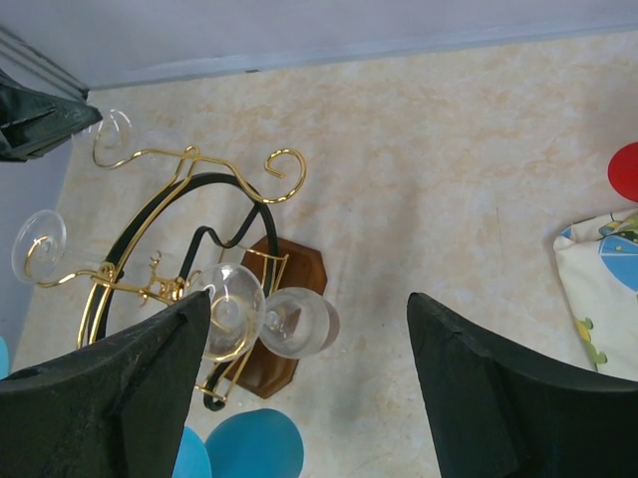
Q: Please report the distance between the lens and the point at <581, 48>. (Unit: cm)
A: 48.9 centimeters
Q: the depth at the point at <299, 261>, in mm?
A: 549 millimeters
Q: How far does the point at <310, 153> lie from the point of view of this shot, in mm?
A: 599 millimeters
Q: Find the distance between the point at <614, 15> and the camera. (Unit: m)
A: 0.482 meters
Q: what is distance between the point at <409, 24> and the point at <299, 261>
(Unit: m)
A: 0.374 meters
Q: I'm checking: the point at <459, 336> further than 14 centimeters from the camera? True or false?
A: false
